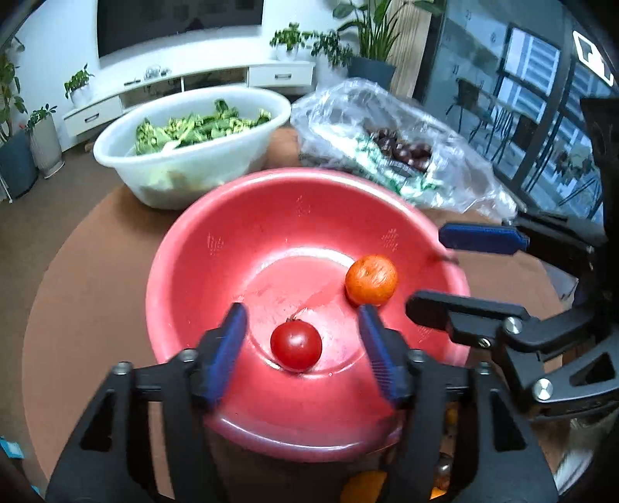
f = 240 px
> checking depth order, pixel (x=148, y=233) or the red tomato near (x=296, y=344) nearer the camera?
red tomato near (x=296, y=344)
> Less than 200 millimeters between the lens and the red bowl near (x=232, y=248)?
yep
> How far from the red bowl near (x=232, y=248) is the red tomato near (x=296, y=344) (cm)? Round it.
8
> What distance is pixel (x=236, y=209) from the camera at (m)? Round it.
0.17
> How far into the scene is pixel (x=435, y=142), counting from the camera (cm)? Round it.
28
